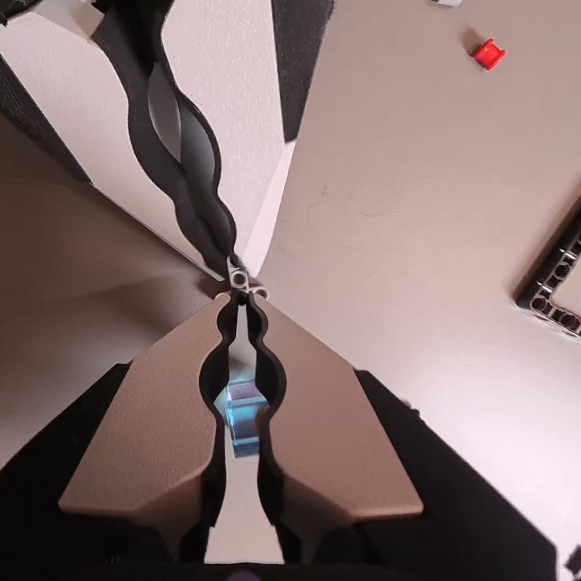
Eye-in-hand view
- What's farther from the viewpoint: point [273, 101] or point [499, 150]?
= point [499, 150]
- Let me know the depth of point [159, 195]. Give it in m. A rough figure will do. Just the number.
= 0.12
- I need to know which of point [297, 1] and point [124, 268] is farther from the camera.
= point [124, 268]
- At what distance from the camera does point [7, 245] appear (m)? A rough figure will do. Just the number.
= 0.15
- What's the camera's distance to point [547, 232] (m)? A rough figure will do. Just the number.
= 0.18
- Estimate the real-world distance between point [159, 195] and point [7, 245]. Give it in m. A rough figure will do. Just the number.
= 0.09
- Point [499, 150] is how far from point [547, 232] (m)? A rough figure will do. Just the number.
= 0.04
